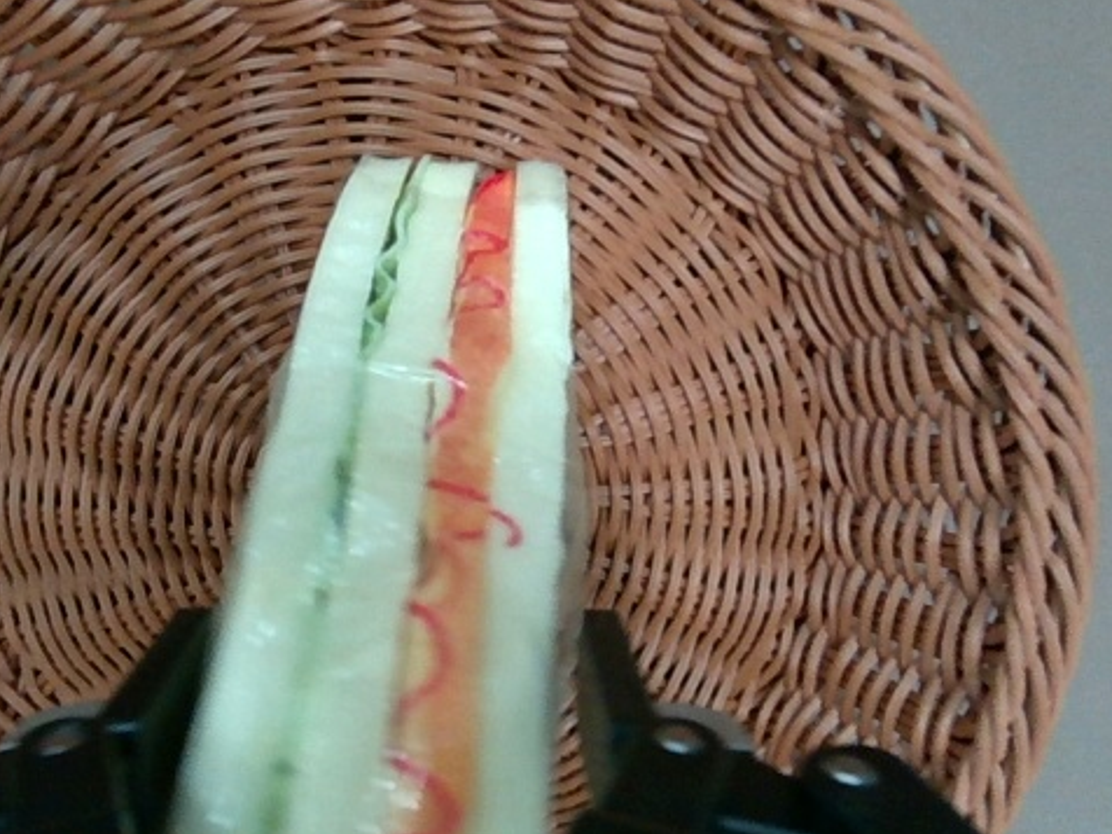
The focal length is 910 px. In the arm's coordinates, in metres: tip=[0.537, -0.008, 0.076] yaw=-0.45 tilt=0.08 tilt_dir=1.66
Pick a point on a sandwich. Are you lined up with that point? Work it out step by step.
Sandwich: at (421, 531)
Going straight down, the gripper lands at: (404, 645)
Gap right in the image ≈ 0.006 m
Gap up in the image ≈ 0.027 m
Image right, in the arm's axes = (cos(yaw), sin(yaw)) = (cos(-0.45), sin(-0.45)) = (0.900, -0.435)
Image up, in the arm's axes = (-sin(yaw), cos(yaw)) = (0.435, 0.900)
Move = gap right * image right + gap up * image up = 0.006 * (0.900, -0.435) + 0.027 * (0.435, 0.900) = (0.017, 0.022) m
New position = tip + move = (0.537, -0.008) + (0.017, 0.022) = (0.554, 0.014) m
Distance to move = sqrt(0.017^2 + 0.022^2) = 0.028 m
Lined up (within 0.02 m)? 0.028 >= 0.02, so no
